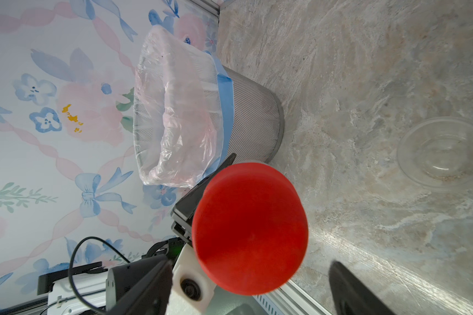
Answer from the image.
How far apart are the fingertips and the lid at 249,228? Distance is 0.8 inches.
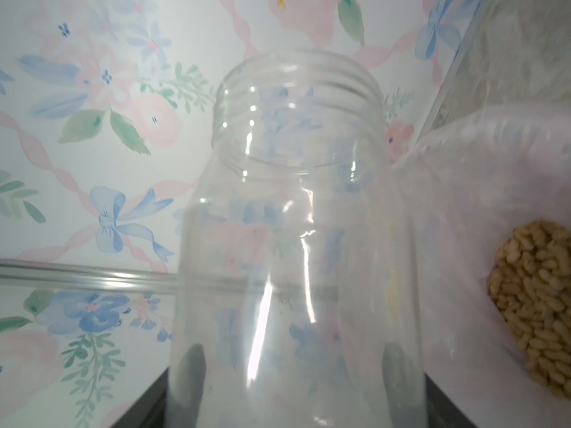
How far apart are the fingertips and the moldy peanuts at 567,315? Distance is 16.7 inches.
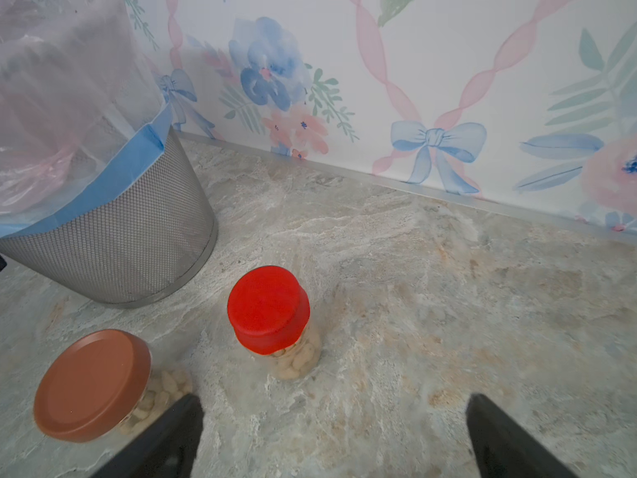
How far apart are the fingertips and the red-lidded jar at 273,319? Distance is 5.8 inches.
